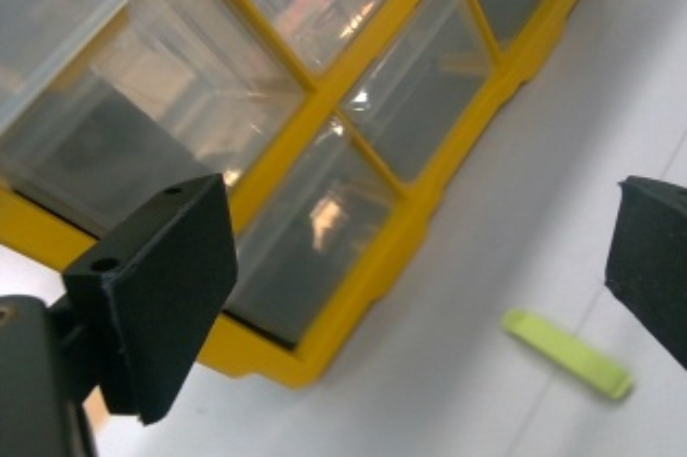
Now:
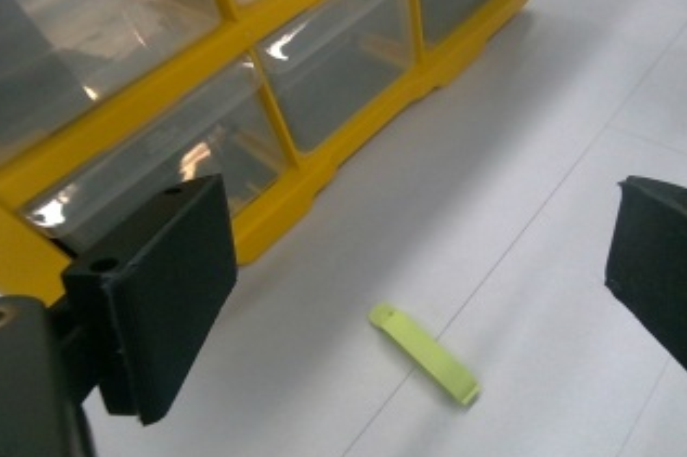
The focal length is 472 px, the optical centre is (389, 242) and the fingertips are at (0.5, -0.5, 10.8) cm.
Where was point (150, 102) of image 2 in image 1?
[270, 178]
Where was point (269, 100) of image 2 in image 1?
[364, 147]
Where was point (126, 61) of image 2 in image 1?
[247, 149]
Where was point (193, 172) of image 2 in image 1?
[324, 224]
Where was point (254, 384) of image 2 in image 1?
[407, 405]
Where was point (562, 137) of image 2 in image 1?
[673, 90]
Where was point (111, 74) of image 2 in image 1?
[238, 163]
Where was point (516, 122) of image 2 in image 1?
[617, 89]
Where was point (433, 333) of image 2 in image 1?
[569, 330]
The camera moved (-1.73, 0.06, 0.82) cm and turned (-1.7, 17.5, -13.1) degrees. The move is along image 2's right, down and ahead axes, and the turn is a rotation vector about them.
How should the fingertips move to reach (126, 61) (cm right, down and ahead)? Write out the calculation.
Match in image 1: (247, 149)
Lens distortion: small, but the parallax is too slight for a reliable depth
Estimated depth ~ 18.5 cm
Right of the camera = (x - centre x) * depth / focal length = (126 - 389) * 18.5 / 472 = -10.3 cm
Down from the camera = (y - centre y) * depth / focal length = (61 - 242) * 18.5 / 472 = -7.1 cm
Offset = (right, down, depth) - fingertips = (-10.3, -7.1, 18.5) - (0.5, -0.5, 10.8) = (-10.8, -6.6, 7.7) cm
Would the fingertips close on that exact spot? no
